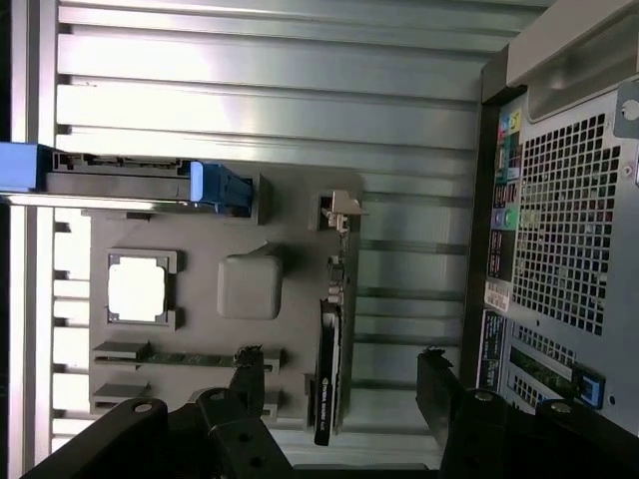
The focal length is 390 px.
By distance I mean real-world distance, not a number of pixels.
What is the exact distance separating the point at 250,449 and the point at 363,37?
318 millimetres

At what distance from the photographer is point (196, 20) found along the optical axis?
31.3 cm

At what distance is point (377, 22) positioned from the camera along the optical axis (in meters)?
0.313

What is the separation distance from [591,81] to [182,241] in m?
0.296

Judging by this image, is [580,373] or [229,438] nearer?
[229,438]

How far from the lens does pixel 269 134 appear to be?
320 millimetres

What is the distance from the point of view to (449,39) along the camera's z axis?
31.4 centimetres

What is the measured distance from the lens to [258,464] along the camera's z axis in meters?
0.075

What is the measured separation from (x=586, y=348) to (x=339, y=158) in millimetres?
212

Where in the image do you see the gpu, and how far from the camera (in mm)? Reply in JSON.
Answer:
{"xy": [326, 369], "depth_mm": 251}

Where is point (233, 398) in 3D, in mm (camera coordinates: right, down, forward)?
(-22, 39, 99)

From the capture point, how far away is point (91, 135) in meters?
0.320

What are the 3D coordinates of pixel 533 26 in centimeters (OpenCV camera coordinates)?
(13.1, -13.2, 23.6)

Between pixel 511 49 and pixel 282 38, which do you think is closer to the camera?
pixel 511 49

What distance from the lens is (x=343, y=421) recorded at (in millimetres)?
339

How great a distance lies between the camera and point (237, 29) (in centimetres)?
31.4

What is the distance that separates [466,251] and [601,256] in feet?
0.448

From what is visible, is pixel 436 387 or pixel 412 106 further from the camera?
pixel 412 106
